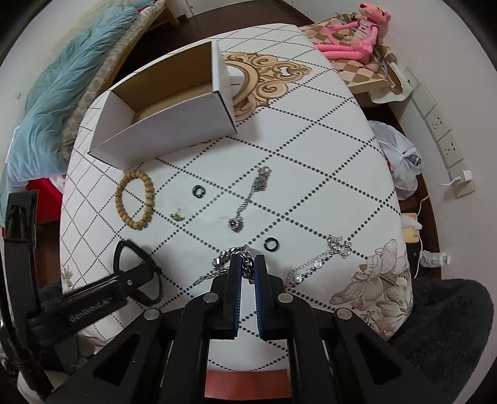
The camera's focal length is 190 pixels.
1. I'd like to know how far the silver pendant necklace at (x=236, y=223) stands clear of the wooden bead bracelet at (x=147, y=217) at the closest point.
93 millimeters
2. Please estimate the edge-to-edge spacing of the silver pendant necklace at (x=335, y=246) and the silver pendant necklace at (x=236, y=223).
61 millimeters
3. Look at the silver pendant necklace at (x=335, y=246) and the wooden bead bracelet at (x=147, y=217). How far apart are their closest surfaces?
161 millimeters
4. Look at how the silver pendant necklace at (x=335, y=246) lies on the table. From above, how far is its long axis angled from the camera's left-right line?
26 degrees
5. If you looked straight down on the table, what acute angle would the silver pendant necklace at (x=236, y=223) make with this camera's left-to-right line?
59 degrees
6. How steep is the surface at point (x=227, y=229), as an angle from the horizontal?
0 degrees
